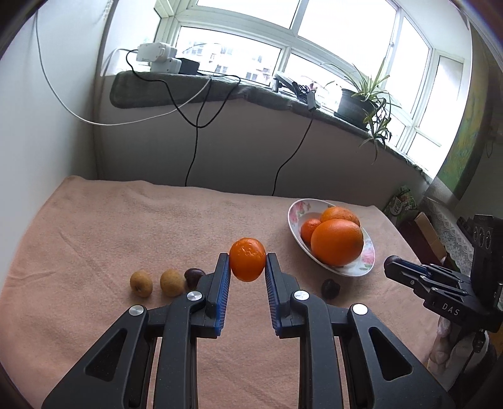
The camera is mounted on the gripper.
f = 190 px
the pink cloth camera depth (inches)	9.1
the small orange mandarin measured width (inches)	0.9
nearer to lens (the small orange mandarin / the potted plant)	small orange mandarin
